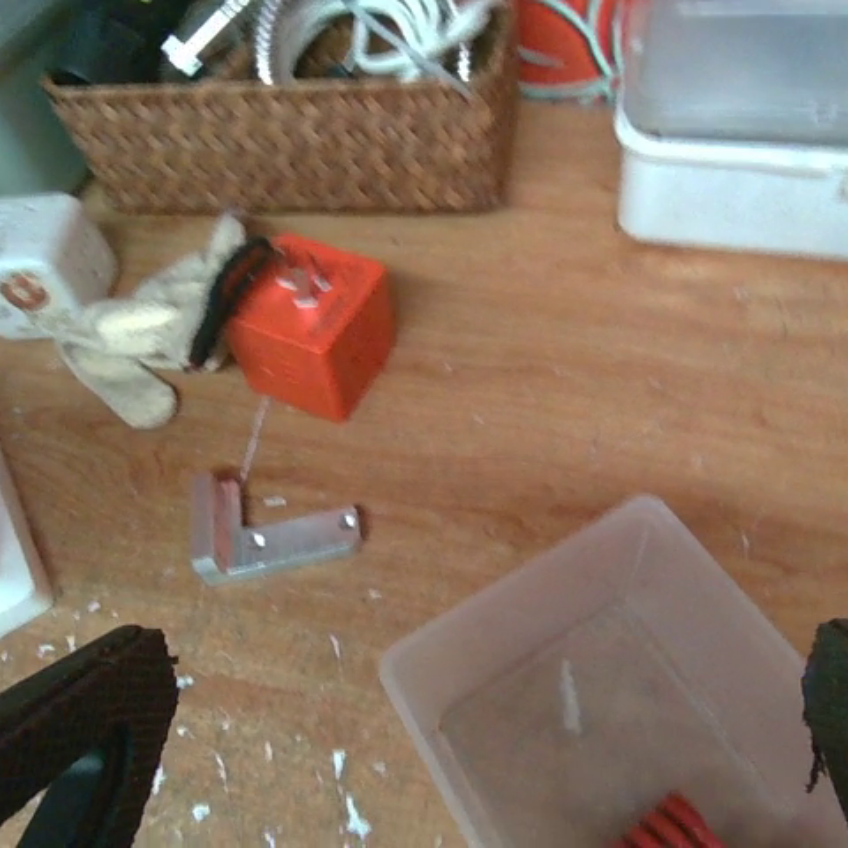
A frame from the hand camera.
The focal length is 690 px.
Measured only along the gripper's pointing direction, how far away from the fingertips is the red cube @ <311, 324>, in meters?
0.220 m
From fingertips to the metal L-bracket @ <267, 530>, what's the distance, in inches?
9.0 in
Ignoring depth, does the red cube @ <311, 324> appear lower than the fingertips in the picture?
no
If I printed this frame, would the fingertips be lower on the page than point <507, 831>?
no
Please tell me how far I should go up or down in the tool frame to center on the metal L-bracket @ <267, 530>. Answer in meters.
down 0.107 m
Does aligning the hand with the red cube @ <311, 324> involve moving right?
no
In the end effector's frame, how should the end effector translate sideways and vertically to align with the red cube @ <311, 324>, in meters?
left 0.081 m, down 0.027 m
